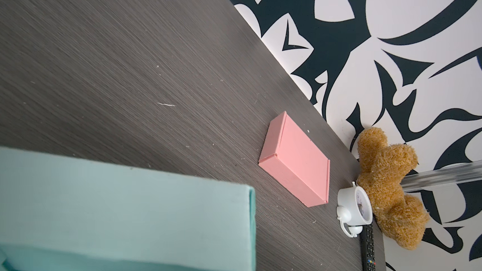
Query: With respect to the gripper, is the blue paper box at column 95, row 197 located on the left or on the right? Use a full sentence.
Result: The blue paper box at column 95, row 197 is positioned to the gripper's left.
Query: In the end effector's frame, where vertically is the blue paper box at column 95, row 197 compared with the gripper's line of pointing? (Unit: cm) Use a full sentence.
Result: In gripper coordinates, the vertical delta from the gripper's pointing axis to the blue paper box at column 95, row 197 is 5.0 cm up.
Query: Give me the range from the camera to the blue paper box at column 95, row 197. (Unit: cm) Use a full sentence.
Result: The blue paper box at column 95, row 197 sits 6.1 cm from the camera.
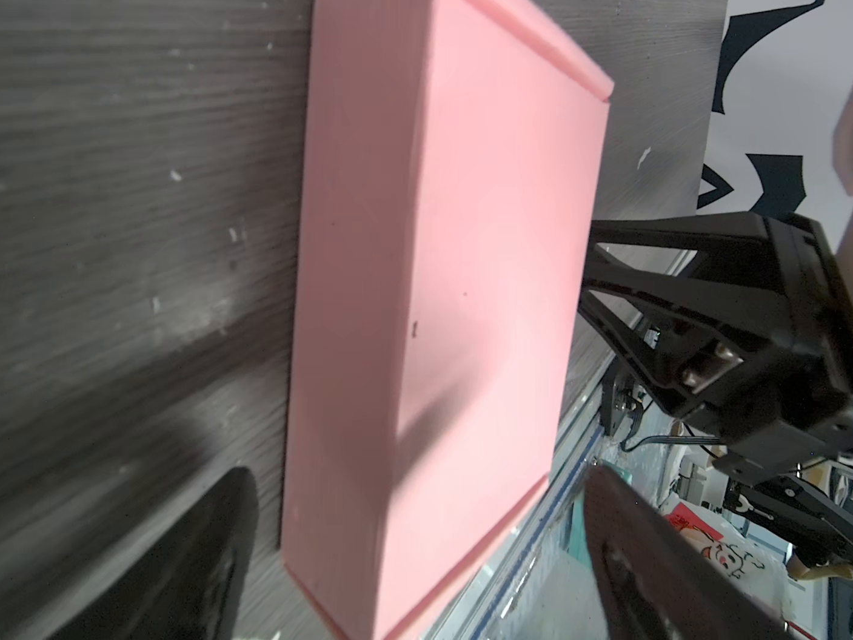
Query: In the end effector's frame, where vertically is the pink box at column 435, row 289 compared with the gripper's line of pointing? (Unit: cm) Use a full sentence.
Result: In gripper coordinates, the vertical delta from the gripper's pointing axis to the pink box at column 435, row 289 is 4.1 cm up.
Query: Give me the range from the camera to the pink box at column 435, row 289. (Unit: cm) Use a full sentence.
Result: The pink box at column 435, row 289 sits 9.3 cm from the camera.
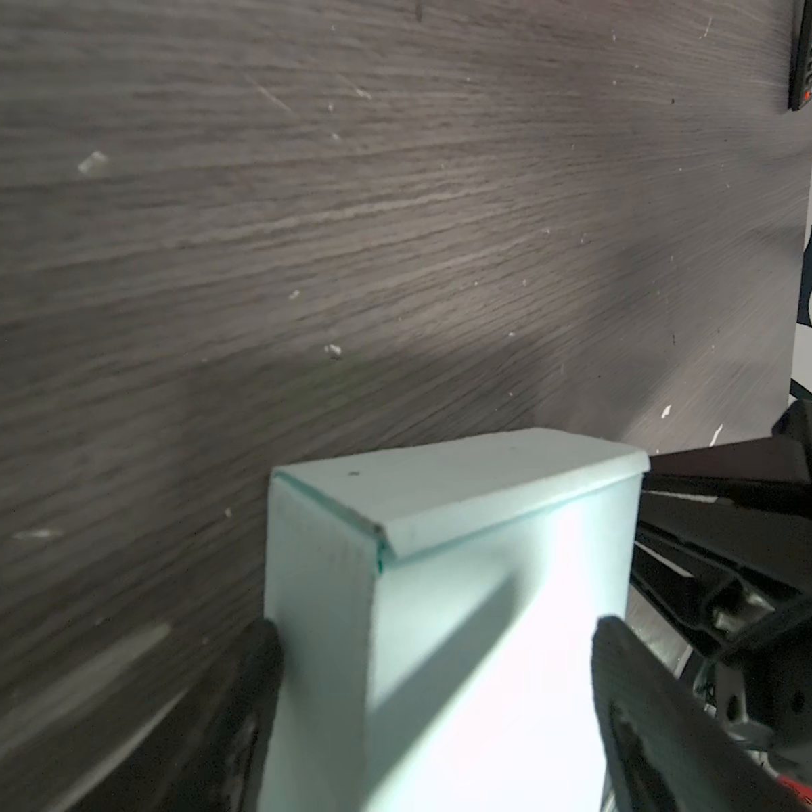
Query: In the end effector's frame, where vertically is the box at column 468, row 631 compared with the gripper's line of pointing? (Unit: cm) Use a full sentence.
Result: In gripper coordinates, the vertical delta from the gripper's pointing axis to the box at column 468, row 631 is 1.0 cm up.
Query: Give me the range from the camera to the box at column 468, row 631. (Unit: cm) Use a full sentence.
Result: The box at column 468, row 631 sits 8.7 cm from the camera.
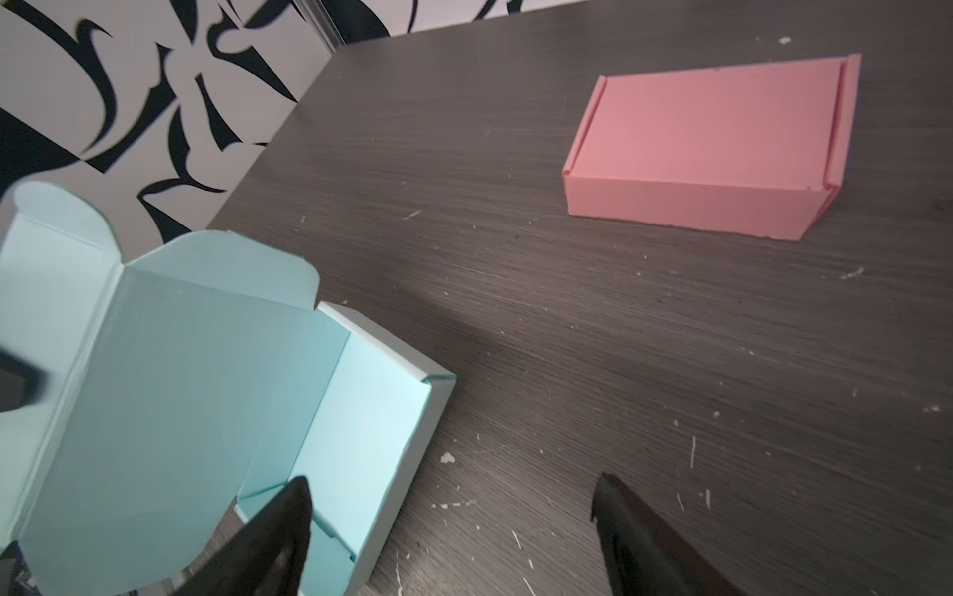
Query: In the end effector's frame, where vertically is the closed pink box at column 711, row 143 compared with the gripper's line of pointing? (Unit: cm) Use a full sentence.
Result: In gripper coordinates, the vertical delta from the gripper's pointing axis to the closed pink box is 7.6 cm up.
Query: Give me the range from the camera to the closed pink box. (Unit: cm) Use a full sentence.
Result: The closed pink box sits 21.7 cm from the camera.
